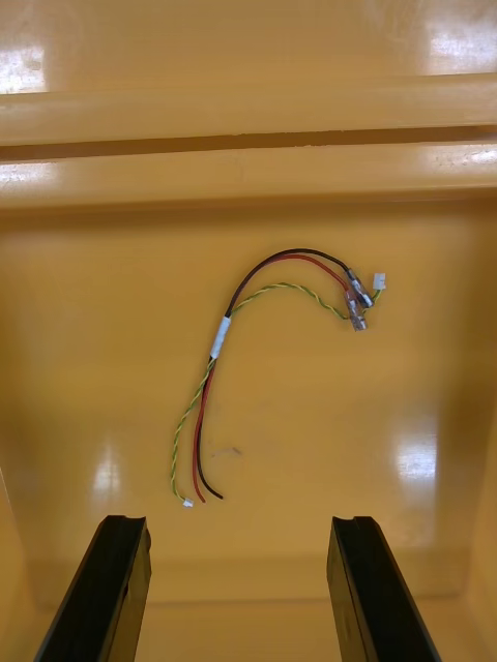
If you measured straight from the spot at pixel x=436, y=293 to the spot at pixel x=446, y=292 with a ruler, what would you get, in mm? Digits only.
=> 6
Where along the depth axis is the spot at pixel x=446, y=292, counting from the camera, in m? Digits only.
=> 0.216
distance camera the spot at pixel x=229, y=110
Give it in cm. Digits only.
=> 13.1
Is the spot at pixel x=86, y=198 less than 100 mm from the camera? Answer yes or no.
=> no
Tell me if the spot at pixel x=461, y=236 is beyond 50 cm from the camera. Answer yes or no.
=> no
